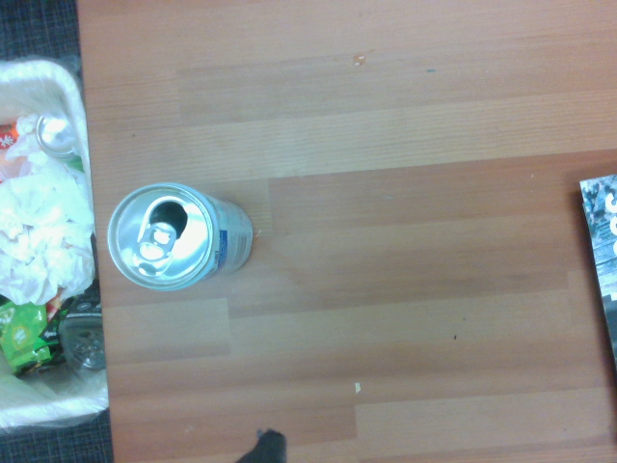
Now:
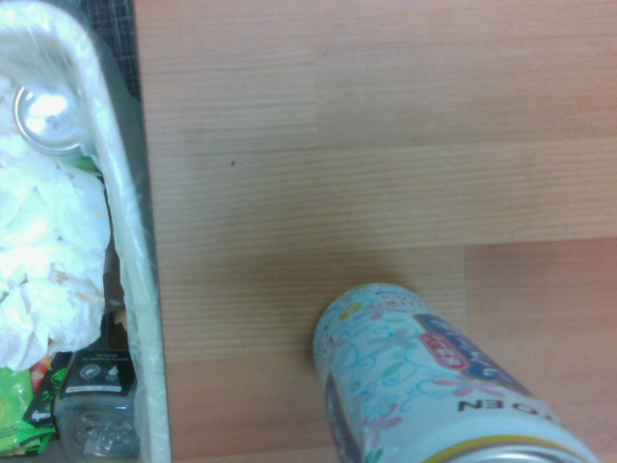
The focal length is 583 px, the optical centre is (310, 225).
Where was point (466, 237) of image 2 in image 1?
[269, 174]
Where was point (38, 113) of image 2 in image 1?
[49, 130]
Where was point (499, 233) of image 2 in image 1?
[289, 171]
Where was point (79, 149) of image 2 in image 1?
[73, 152]
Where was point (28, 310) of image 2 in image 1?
[45, 266]
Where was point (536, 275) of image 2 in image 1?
[313, 195]
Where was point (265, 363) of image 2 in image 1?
hidden
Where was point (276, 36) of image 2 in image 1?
[155, 66]
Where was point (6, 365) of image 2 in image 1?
[29, 299]
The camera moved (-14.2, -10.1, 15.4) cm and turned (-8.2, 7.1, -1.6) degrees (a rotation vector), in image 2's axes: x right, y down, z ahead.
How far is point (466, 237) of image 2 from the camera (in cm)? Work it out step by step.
Match in image 1: (269, 174)
Lens distortion: small
Without the rotation = (269, 174) rotated by (8.2, -7.1, 1.6) degrees = (196, 84)
Shift in x = 196 - 466 = -270 px
Pixels from centre = 196 - 310 = -114 px
Depth = (focal length × move right - pixels from centre × move ahead) / shift = (583 × (-14.2) - (-114) × 15.4) / (-270) = (-8278.6 - (-1755.6)) / (-270) = -6523 / (-270) = 24.2 cm
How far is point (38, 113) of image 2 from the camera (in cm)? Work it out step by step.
Match in image 1: (49, 130)
Lens distortion: small
Without the rotation = (49, 130) rotated by (8.2, -7.1, 1.6) degrees = (-51, 23)
Shift in y = 23 - 113 = -90 px
Pixels from centre = 23 - 225 = -202 px
Depth = (focal length × move down - pixels from centre × move ahead) / shift = (583 × (-10.1) - (-202) × 15.4) / (-90) = (-5888.3 - (-3110.8)) / (-90) = -2777.5 / (-90) = 30.9 cm
